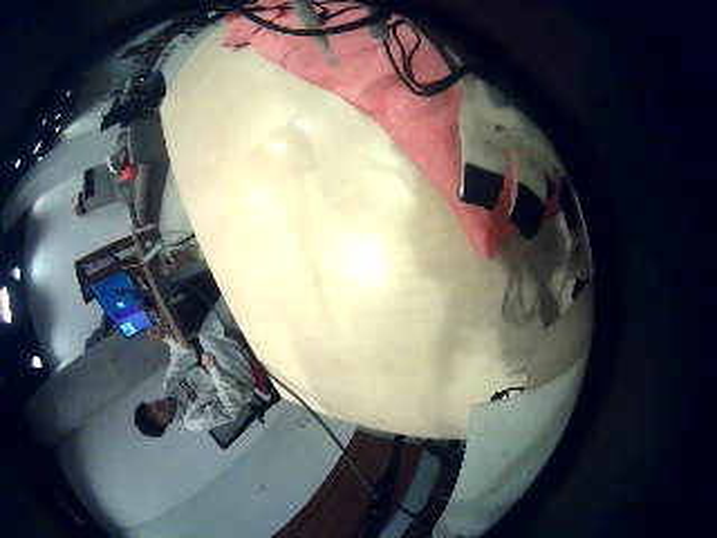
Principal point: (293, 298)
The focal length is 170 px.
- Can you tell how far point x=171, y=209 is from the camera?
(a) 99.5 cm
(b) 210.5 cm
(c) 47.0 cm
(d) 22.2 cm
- (b)
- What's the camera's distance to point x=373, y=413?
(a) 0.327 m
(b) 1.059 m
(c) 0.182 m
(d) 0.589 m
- (c)
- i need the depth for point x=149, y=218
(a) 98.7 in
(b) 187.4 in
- (a)
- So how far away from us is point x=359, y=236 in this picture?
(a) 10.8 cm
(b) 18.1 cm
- (a)
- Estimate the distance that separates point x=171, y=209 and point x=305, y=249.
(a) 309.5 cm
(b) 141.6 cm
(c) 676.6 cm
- (a)
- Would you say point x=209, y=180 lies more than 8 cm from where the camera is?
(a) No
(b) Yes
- (b)
